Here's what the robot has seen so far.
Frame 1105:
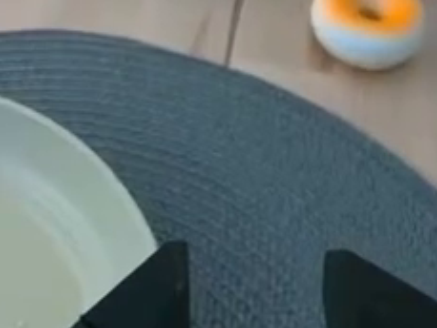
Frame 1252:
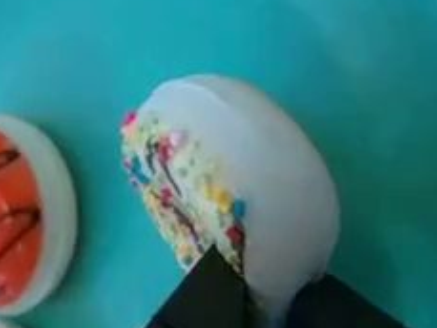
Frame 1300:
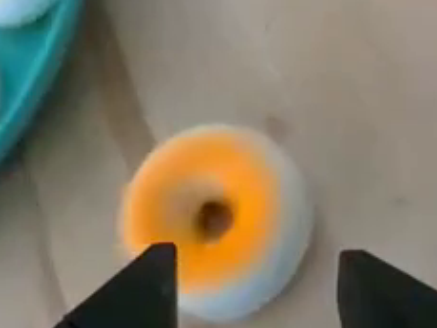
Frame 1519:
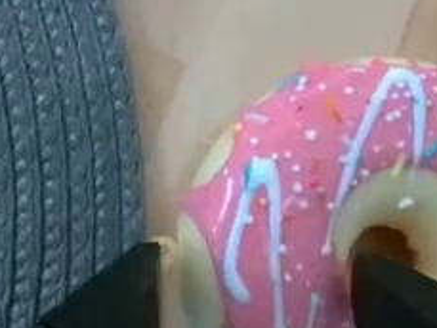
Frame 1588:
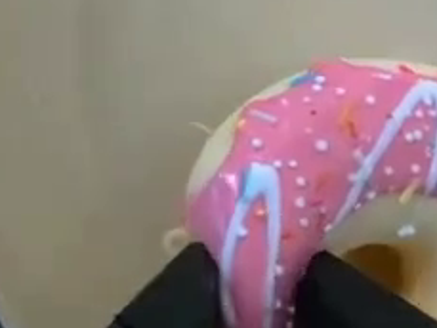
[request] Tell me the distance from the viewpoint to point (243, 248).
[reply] Close to 9.3 centimeters.
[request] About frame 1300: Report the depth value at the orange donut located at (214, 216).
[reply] Roughly 16.8 centimeters from the viewpoint.
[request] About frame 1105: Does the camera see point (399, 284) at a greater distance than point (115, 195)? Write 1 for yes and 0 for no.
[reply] 0
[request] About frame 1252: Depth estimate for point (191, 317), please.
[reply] Roughly 7.7 centimeters.
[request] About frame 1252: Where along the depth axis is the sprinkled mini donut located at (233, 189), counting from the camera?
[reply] 9.3 centimeters from the camera.
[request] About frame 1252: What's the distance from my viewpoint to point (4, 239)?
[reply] 14.2 centimeters or so.
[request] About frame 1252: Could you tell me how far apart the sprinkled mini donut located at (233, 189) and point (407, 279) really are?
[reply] Looks like 3.7 centimeters.
